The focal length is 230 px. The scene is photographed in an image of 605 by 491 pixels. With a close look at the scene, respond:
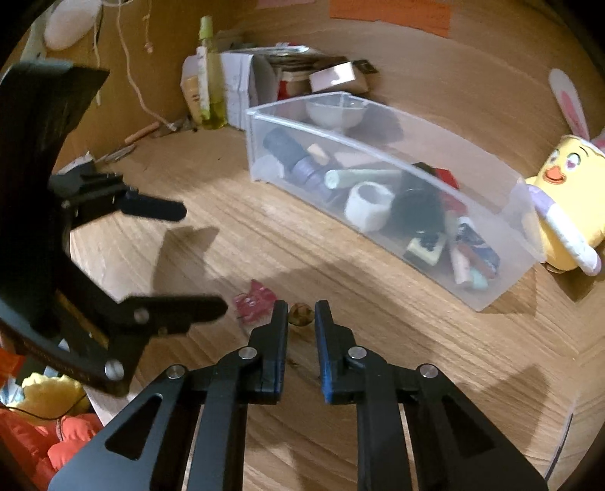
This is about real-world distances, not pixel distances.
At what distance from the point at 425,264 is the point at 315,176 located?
111 mm

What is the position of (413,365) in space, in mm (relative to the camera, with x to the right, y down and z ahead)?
(70, 70, 117)

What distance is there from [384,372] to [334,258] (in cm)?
11.3

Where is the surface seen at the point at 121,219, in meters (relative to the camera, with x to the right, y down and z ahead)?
(-0.189, -0.034, 0.197)

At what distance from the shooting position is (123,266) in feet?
0.516

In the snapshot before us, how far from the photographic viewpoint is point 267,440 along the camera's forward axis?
89 mm

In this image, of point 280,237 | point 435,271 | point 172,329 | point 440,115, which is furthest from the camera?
point 440,115

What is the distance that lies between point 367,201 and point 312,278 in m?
0.068

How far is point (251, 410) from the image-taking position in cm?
10.0

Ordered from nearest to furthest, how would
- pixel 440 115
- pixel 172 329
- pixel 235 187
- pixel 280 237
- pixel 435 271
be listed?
pixel 172 329 → pixel 435 271 → pixel 280 237 → pixel 235 187 → pixel 440 115

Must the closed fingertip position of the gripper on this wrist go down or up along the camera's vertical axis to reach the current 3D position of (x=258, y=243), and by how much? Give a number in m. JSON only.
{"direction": "up", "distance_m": 0.043}

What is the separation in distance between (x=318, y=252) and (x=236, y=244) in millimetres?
63

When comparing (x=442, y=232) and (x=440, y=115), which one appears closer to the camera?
(x=442, y=232)

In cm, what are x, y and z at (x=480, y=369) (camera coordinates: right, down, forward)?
(12.5, 8.2, 10.9)

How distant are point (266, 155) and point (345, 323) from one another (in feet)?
0.533

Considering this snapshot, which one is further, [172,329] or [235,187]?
[235,187]

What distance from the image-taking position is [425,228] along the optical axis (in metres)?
0.139

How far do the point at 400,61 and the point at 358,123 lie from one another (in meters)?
0.152

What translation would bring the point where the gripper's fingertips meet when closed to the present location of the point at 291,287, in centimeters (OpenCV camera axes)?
(-0.6, -1.2, 2.5)

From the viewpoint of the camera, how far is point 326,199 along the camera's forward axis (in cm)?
19.3

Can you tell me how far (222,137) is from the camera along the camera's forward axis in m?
0.327

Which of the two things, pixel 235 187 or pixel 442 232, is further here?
pixel 235 187

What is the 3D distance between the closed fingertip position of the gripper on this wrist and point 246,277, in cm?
5.0

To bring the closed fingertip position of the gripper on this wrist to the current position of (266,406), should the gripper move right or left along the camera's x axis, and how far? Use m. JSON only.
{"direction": "left", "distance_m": 0.018}

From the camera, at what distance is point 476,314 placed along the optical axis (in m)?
0.138

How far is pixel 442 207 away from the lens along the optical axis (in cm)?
11.9

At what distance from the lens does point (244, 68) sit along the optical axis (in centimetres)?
25.5
